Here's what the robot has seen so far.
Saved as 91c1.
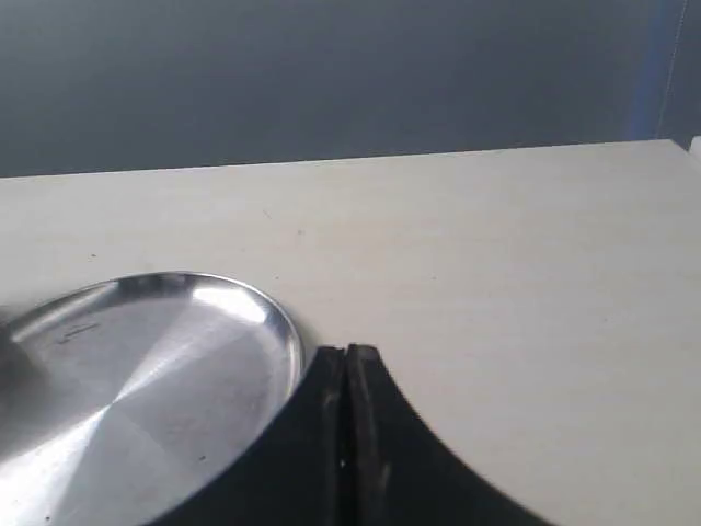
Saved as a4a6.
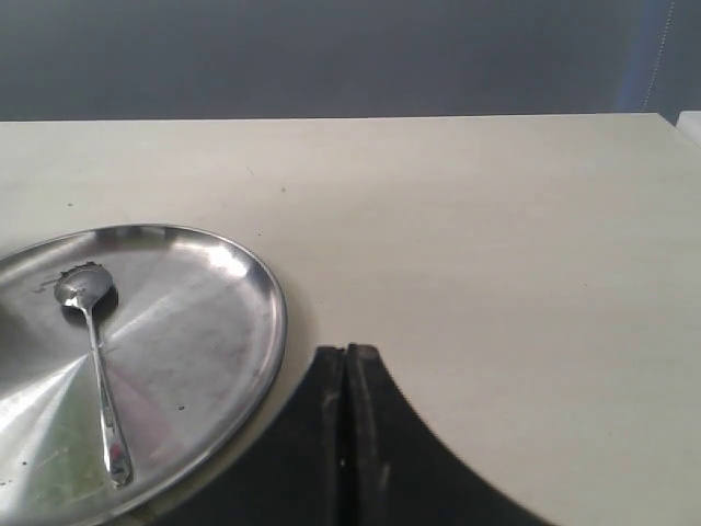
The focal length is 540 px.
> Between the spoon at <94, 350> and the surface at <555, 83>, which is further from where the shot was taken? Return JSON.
{"result": "surface at <555, 83>"}
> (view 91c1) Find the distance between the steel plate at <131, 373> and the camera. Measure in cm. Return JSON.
{"result_cm": 38}
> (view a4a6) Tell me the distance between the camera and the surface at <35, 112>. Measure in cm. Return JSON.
{"result_cm": 86}
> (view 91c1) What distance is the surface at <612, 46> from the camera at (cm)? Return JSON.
{"result_cm": 78}
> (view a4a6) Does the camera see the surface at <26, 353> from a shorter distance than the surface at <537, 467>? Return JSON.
{"result": false}
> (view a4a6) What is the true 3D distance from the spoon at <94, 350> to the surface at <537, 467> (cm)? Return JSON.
{"result_cm": 28}
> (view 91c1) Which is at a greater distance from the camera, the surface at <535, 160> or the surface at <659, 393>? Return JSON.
{"result": "surface at <535, 160>"}
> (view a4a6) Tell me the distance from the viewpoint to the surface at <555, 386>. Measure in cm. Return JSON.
{"result_cm": 33}
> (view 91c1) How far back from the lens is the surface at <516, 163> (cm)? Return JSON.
{"result_cm": 62}
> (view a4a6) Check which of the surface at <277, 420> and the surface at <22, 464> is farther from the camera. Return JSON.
{"result": "surface at <22, 464>"}
